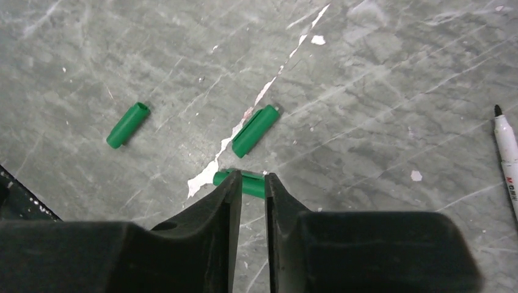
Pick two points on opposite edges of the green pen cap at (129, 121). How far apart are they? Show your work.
Real size ≈ 4.3 cm
Endpoints: (110, 146), (144, 104)
Size in pixels = √((144 - 110)² + (146 - 104)²) = 54 px
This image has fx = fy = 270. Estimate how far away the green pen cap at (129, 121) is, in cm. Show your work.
Distance = focal length × real size / size in pixels = 270 × 4.3 / 54 = 21.5 cm
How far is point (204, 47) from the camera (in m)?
0.19
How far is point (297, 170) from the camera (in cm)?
19.2
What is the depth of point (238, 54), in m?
0.19
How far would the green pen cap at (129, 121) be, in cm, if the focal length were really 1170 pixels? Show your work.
Distance = focal length × real size / size in pixels = 1170 × 4.3 / 54 = 93.2 cm
